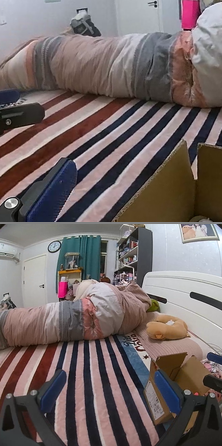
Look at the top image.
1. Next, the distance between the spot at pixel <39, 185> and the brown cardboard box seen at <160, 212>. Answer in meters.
0.176 m
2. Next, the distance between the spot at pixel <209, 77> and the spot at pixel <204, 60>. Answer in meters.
0.054 m
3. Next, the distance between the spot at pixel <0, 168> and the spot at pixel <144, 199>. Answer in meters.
0.502 m
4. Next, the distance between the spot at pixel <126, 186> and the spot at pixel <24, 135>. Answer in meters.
0.432 m
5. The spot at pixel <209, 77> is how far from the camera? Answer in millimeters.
569 mm
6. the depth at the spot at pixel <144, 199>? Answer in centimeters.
19.2 cm
